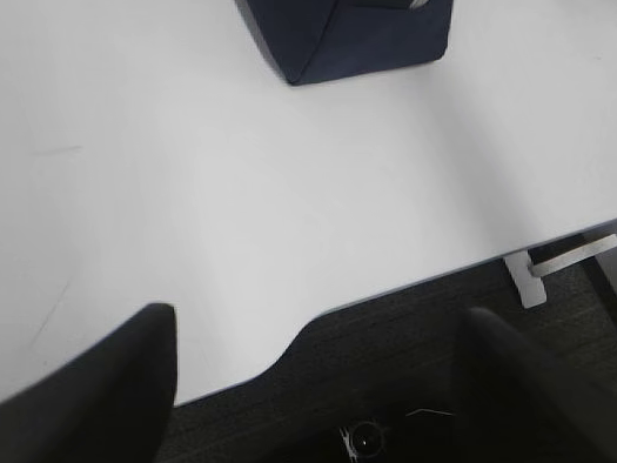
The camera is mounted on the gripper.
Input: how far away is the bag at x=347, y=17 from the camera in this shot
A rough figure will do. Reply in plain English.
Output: 37 centimetres.
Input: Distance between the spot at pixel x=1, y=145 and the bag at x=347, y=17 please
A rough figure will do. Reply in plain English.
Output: It's about 24 centimetres.
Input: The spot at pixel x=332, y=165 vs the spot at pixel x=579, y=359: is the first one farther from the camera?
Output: No
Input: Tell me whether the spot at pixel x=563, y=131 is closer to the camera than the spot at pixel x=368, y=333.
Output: Yes
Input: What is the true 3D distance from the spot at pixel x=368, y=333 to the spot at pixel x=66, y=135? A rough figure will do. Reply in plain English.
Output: Straight line: 88 centimetres.
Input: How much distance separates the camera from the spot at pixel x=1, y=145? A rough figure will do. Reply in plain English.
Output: The camera is 38 centimetres from the spot at pixel x=1, y=145.
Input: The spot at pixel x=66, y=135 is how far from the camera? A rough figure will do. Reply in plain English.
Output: 39 centimetres from the camera.
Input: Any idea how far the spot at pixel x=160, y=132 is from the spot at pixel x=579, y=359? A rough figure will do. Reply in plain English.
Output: Straight line: 112 centimetres.
